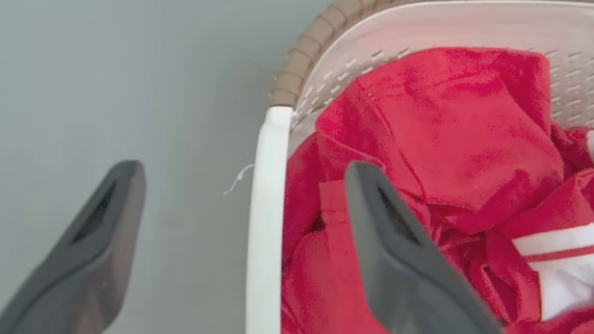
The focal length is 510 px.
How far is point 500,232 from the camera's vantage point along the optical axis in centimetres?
24.2

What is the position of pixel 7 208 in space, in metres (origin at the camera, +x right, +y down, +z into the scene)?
(-0.167, 0.025, 0.276)

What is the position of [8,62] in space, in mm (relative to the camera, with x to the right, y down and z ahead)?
(-176, -64, 290)

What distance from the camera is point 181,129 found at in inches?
12.10

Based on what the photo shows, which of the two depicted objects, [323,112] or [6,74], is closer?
[323,112]

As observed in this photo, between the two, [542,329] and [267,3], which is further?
[267,3]

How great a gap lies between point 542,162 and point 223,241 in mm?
170

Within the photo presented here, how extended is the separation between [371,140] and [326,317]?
75 millimetres

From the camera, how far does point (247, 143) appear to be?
31.4 centimetres

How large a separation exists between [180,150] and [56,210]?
8.1cm

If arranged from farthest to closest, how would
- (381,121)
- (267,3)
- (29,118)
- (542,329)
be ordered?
1. (267,3)
2. (29,118)
3. (542,329)
4. (381,121)

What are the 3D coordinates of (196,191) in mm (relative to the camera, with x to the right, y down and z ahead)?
(-61, 15, 303)

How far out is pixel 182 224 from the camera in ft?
0.979

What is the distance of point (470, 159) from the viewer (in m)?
0.222

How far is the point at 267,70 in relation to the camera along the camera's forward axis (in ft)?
1.069

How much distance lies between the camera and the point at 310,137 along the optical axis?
0.699 feet

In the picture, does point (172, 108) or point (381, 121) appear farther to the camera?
point (172, 108)

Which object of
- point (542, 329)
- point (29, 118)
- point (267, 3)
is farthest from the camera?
point (267, 3)

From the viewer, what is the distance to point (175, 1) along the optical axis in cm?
32.0

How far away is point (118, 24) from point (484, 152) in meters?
0.225

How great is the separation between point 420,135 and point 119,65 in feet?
0.624

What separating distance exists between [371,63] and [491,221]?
86 millimetres

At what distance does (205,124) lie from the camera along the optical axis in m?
0.311
